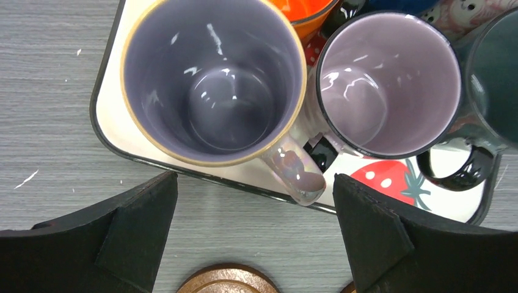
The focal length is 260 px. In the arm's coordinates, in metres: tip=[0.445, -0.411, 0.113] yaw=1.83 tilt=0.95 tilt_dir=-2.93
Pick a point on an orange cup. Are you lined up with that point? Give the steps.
Orange cup: at (306, 12)
Going straight down, the gripper lands at: (249, 175)
Error right in the image ≈ 0.032 m
Error up in the image ≈ 0.102 m
Image right, in the arm's axes = (cos(yaw), sin(yaw)) = (cos(1.83), sin(1.83)) = (-0.256, 0.967)
Image up, in the arm's axes = (-sin(yaw), cos(yaw)) = (-0.967, -0.256)
Move = error right × image right + error up × image up = 0.032 × (-0.256, 0.967) + 0.102 × (-0.967, -0.256) = (-0.107, 0.005) m
Goal = tip + move = (0.445, -0.411) + (-0.107, 0.005) = (0.338, -0.406) m
Length of the move = √((-0.107)² + 0.005²) = 0.107 m
Lined up (within 0.02 m)? 0.107 ≥ 0.02, so no
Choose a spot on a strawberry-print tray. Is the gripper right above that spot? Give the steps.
Strawberry-print tray: at (393, 176)
Going straight down, the gripper lands at: (249, 175)
Error right in the image ≈ 0.131 m
Error up in the image ≈ -0.002 m
Image right, in the arm's axes = (cos(yaw), sin(yaw)) = (cos(1.83), sin(1.83)) = (-0.256, 0.967)
Image up, in the arm's axes = (-sin(yaw), cos(yaw)) = (-0.967, -0.256)
Move = error right × image right + error up × image up = 0.131 × (-0.256, 0.967) + (-0.002) × (-0.967, -0.256) = (-0.032, 0.127) m
Goal = tip + move = (0.445, -0.411) + (-0.032, 0.127) = (0.413, -0.284) m
Length of the move = √((-0.032)² + 0.127²) = 0.131 m
Lined up (within 0.02 m)? 0.131 ≥ 0.02, so no
